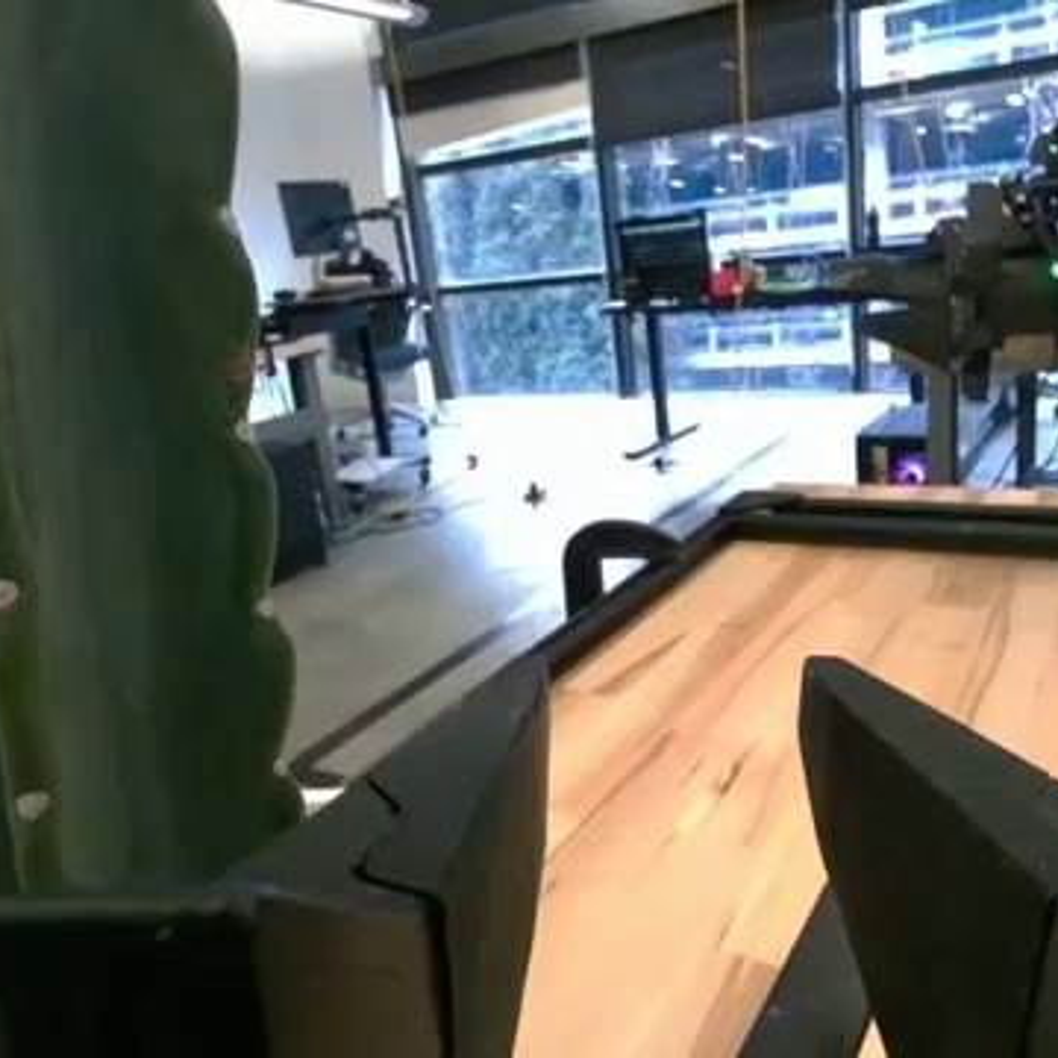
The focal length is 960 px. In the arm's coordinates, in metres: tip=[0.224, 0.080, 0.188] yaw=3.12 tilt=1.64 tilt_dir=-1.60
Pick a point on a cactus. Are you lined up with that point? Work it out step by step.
Cactus: at (60, 98)
Going straight down, the gripper lands: below the image
Gap right in the image ≈ -0.068 m
Gap up in the image ≈ 0.024 m
Image right, in the arm's axes = (cos(yaw), sin(yaw)) = (cos(3.12), sin(3.12)) = (-1.000, 0.022)
Image up, in the arm's axes = (-sin(yaw), cos(yaw)) = (-0.022, -1.000)
Move = gap right × image right + gap up × image up = -0.068 × (-1.000, 0.022) + 0.024 × (-0.022, -1.000) = (0.067, -0.025) m
New position = tip + move = (0.224, 0.080) + (0.067, -0.025) = (0.291, 0.055) m
Length of the move = √(0.067² + (-0.025)²) = 0.072 m
Lined up (within 0.02 m)? 0.072 ≥ 0.02, so no
